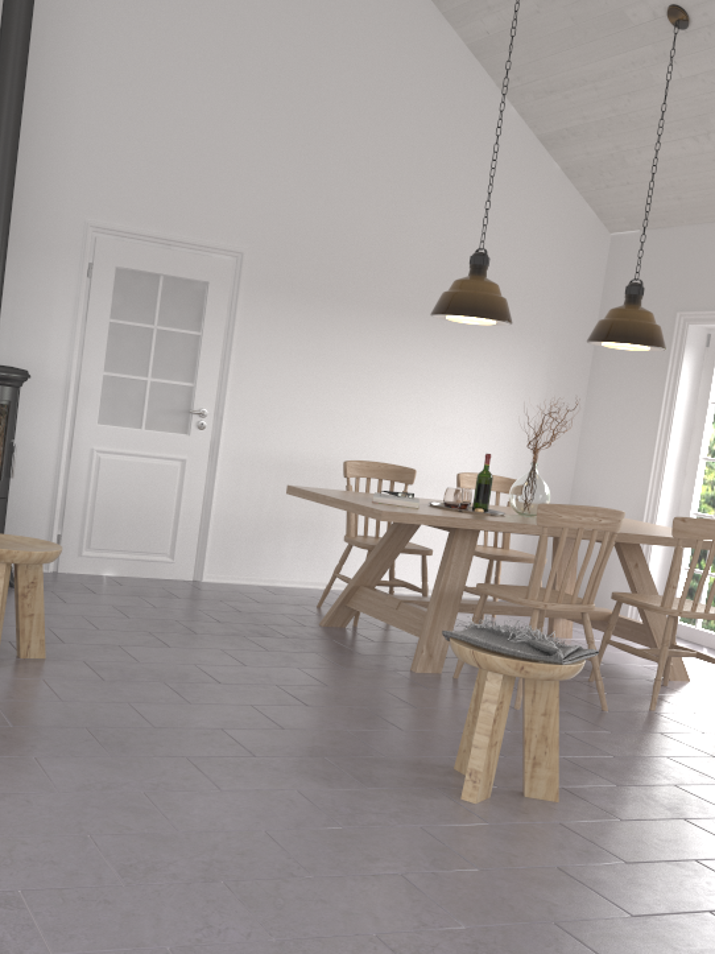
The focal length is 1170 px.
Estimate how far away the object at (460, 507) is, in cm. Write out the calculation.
Endpoints: (429, 504), (506, 513)
Physical span ≈ 39.7 cm
Span in the image = √((506 - 429)² + (513 - 504)²) = 78 px
Depth = focal length × physical span / span in the image = 1170 × 39.7 / 78 = 595.5 cm
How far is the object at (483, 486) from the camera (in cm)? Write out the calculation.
Endpoints: (487, 453), (480, 512)
Physical span ≈ 30.9 cm
Span in the image = √((487 - 480)² + (512 - 453)²) = 59 px
Depth = focal length × physical span / span in the image = 1170 × 30.9 / 59 = 612.8 cm
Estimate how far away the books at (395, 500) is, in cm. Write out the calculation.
Endpoints: (371, 495), (419, 502)
Physical span ≈ 24.5 cm
Span in the image = √((419 - 371)² + (502 - 495)²) = 49 px
Depth = focal length × physical span / span in the image = 1170 × 24.5 / 49 = 585.0 cm
